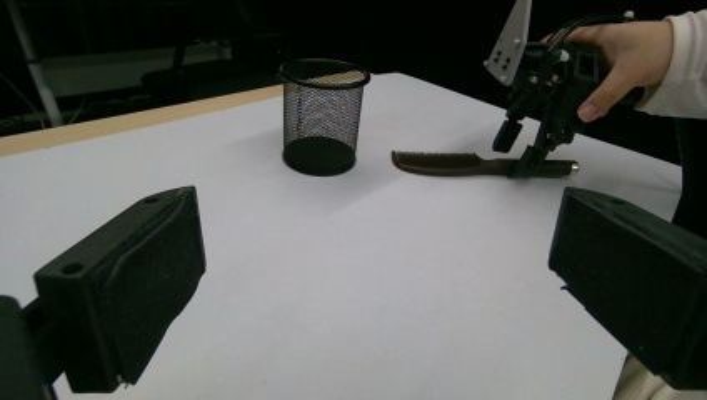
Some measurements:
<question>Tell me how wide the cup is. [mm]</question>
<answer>Around 75 millimetres.</answer>
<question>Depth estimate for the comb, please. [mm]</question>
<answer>Around 412 millimetres.</answer>
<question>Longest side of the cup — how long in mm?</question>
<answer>Around 128 millimetres.</answer>
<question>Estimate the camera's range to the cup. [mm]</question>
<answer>Around 337 millimetres.</answer>
